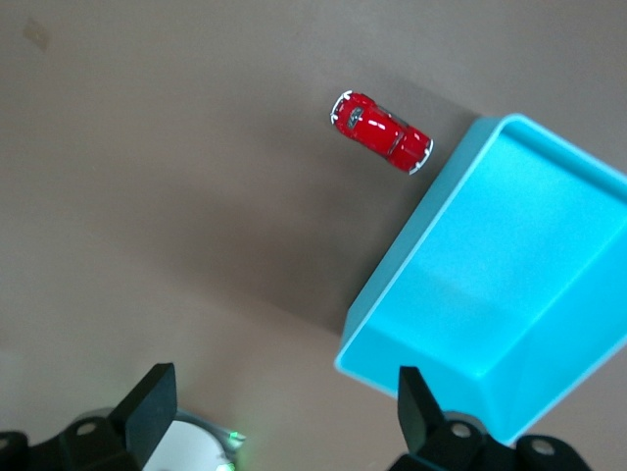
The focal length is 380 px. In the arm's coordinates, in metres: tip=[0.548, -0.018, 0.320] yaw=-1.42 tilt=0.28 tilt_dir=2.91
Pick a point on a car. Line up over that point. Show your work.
Car: pixel (364, 122)
Spot straight below the gripper: (332, 188)
Gap right in the image ≈ 0.035 m
Gap up in the image ≈ 0.081 m
Image right, in the arm's axes = (cos(yaw), sin(yaw)) = (cos(-1.42), sin(-1.42)) = (0.150, -0.989)
Image up, in the arm's axes = (-sin(yaw), cos(yaw)) = (0.989, 0.150)
Move = gap right × image right + gap up × image up = 0.035 × (0.150, -0.989) + 0.081 × (0.989, 0.150) = (0.085, -0.022) m
Goal = tip + move = (0.548, -0.018) + (0.085, -0.022) = (0.633, -0.040) m
Length of the move = √(0.085² + (-0.022)²) = 0.088 m
Already lined up (within 0.02 m)? 0.088 ≥ 0.02, so no
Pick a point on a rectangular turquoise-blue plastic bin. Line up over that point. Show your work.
Rectangular turquoise-blue plastic bin: pixel (497, 293)
Spot straight below the gripper: (332, 188)
Gap right in the image ≈ 0.214 m
Gap up in the image ≈ -0.135 m
Image right, in the arm's axes = (cos(yaw), sin(yaw)) = (cos(-1.42), sin(-1.42)) = (0.150, -0.989)
Image up, in the arm's axes = (-sin(yaw), cos(yaw)) = (0.989, 0.150)
Move = gap right × image right + gap up × image up = 0.214 × (0.150, -0.989) + (-0.135) × (0.989, 0.150) = (-0.101, -0.232) m
Goal = tip + move = (0.548, -0.018) + (-0.101, -0.232) = (0.447, -0.250) m
Length of the move = √((-0.101)² + (-0.232)²) = 0.253 m
Already lined up (within 0.02 m)? 0.253 ≥ 0.02, so no
